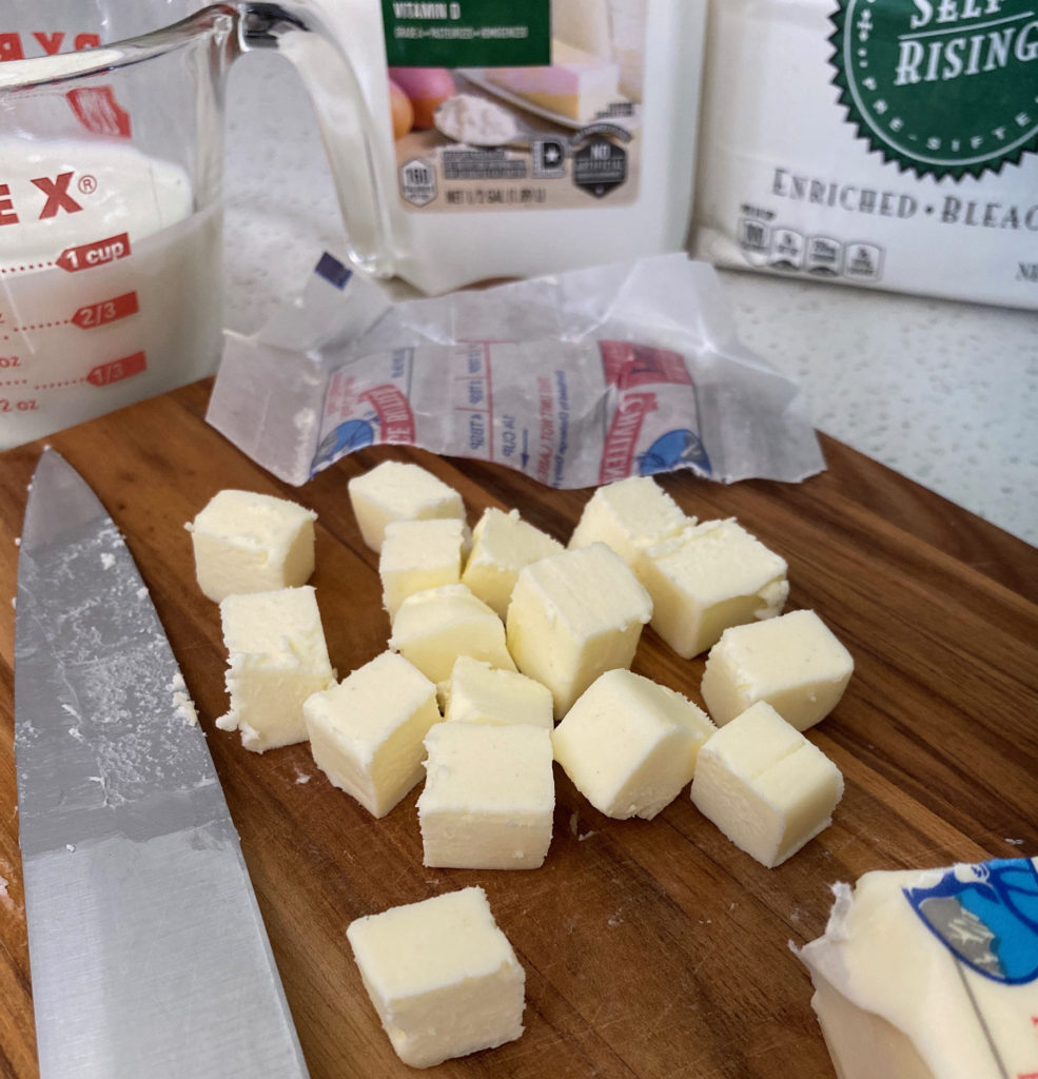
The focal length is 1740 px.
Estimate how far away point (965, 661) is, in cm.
29.7
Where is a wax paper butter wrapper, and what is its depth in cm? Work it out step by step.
Pixel: (517, 378)
Endpoints: (220, 370), (799, 392)
Size in pixels = √((799 − 220)² + (392 − 370)²) = 579 px
True size ≈ 11.5 cm
Depth = focal length × true size ÷ size in pixels = 1740 × 11.5 ÷ 579 = 34.6 cm
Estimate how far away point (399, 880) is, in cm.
27.0
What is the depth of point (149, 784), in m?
0.274
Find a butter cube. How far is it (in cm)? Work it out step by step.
Pixel: (439, 976)
Endpoints: (386, 910), (500, 1044)
Size in pixels = √((500 − 386)² + (1044 − 910)²) = 176 px
True size ≈ 2.5 cm
Depth = focal length × true size ÷ size in pixels = 1740 × 2.5 ÷ 176 = 24.7 cm
